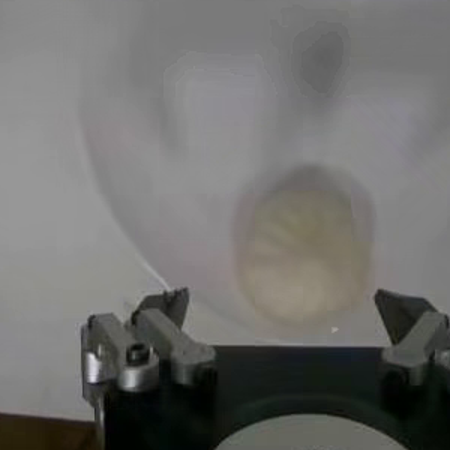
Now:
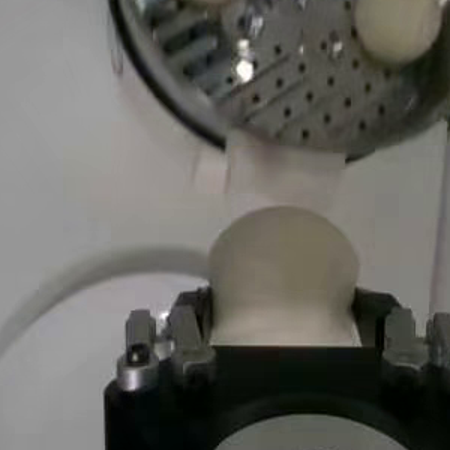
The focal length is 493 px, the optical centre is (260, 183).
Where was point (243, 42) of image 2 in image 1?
out of view
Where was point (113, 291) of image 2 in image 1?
out of view
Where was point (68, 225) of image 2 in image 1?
out of view
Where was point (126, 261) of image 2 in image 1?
out of view
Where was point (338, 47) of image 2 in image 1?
out of view
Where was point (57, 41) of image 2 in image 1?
out of view
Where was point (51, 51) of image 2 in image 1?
out of view
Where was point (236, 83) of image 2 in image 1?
out of view
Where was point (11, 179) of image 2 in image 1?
out of view
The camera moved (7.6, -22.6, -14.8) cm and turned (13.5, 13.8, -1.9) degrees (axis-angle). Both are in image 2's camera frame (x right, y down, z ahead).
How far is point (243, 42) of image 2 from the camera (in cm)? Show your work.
In image 1: out of view, so can't triangulate
Estimated depth ≈ 39.4 cm
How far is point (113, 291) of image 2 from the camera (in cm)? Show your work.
In image 1: out of view, so can't triangulate
Estimated depth ≈ 46.1 cm
